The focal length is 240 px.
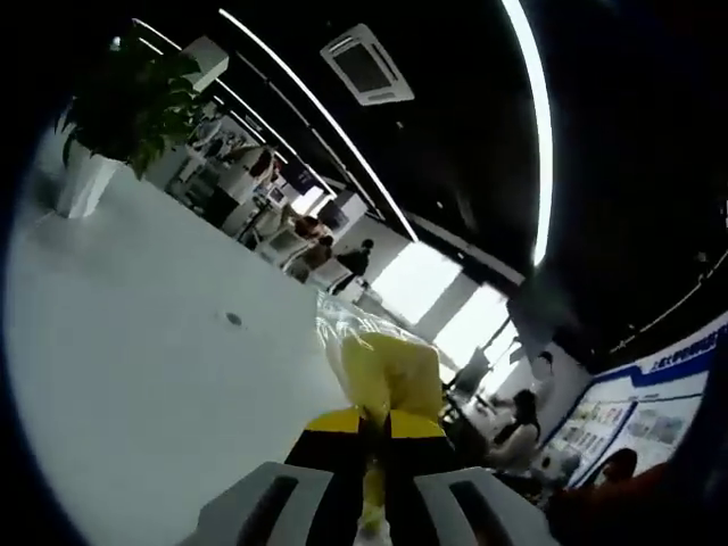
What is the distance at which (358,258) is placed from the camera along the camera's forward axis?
3391 millimetres

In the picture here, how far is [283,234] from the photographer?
2146mm

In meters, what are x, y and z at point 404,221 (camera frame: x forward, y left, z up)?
(4.942, -0.593, 1.565)

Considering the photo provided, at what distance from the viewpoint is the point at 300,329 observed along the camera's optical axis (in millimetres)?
695

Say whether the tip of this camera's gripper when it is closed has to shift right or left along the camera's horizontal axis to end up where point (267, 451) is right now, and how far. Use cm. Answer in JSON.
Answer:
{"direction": "left", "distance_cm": 13.9}

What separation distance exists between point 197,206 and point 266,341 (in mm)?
2751

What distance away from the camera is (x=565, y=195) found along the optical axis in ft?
5.363

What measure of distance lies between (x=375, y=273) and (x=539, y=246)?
12.913 ft

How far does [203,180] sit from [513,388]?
553.3 centimetres

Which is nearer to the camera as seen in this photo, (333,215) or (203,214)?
(203,214)

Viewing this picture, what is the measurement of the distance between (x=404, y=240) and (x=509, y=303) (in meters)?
5.091

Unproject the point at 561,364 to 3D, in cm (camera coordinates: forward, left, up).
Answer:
(304.7, -311.4, -117.4)

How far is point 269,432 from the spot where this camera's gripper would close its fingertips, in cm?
25.4

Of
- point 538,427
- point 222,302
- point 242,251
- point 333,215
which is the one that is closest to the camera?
point 222,302

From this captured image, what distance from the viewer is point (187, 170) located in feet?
6.316

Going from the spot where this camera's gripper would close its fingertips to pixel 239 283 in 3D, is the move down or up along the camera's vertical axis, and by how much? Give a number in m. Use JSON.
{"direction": "up", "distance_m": 0.081}

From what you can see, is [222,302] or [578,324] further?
[578,324]

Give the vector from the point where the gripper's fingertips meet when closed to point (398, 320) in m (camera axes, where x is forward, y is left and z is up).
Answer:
(1.596, -0.162, -0.132)

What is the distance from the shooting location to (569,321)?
120.47 inches

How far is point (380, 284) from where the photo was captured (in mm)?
5457

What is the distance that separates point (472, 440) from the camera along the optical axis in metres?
0.738

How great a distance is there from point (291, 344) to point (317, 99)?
380.5cm

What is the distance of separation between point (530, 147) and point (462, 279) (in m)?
3.403

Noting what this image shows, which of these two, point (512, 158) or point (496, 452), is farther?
point (512, 158)

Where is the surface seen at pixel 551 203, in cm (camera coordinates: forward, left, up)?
(149.9, -144.7, 76.1)

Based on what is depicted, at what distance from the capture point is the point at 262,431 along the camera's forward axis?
26.5 centimetres

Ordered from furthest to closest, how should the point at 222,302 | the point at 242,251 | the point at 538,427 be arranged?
the point at 538,427
the point at 242,251
the point at 222,302
